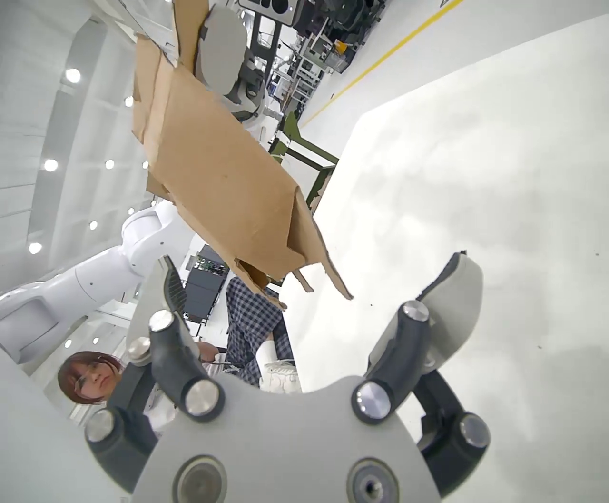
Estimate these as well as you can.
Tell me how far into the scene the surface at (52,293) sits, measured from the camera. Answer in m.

The surface at (52,293) sits about 0.366 m away.

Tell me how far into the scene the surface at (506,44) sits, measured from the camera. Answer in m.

The surface at (506,44) sits about 0.902 m away.

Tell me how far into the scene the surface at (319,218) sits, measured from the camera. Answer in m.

The surface at (319,218) sits about 0.628 m away.

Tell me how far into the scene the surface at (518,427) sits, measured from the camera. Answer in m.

The surface at (518,427) sits about 0.136 m away.

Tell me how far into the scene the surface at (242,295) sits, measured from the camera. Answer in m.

The surface at (242,295) sits about 0.669 m away.

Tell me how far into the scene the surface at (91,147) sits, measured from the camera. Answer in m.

The surface at (91,147) sits about 3.733 m away.

